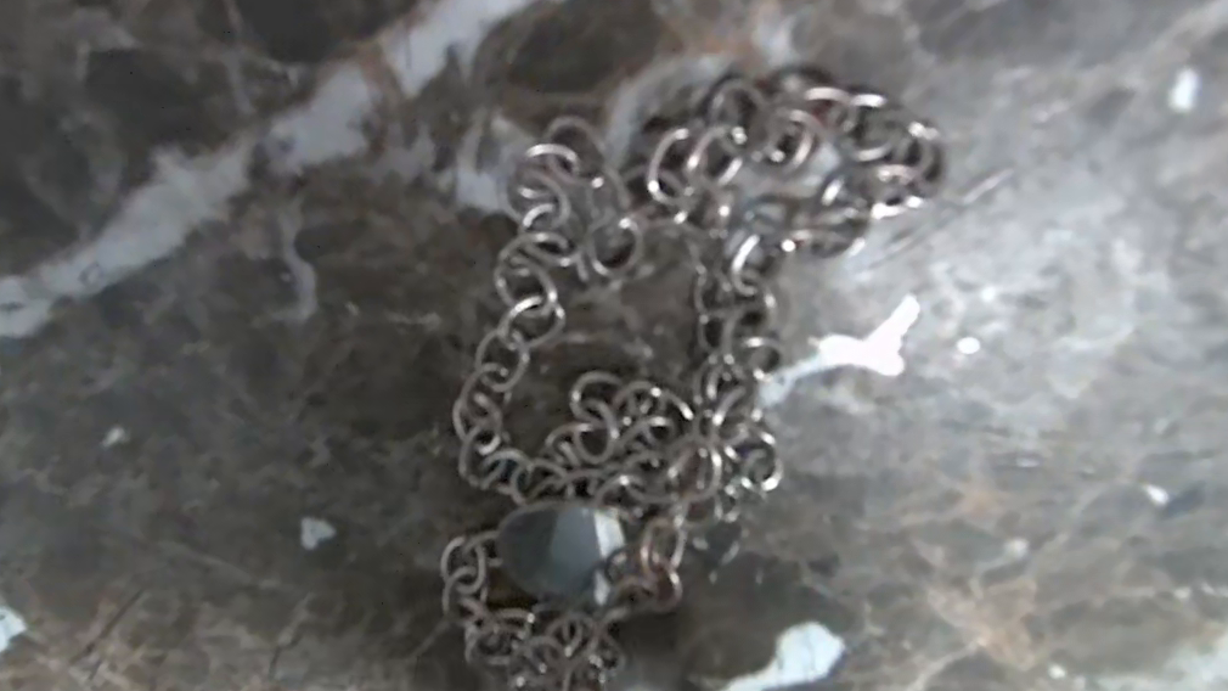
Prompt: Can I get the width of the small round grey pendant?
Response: 0.5 inches

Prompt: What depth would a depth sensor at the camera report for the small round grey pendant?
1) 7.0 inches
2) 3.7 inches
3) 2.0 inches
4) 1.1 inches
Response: 2

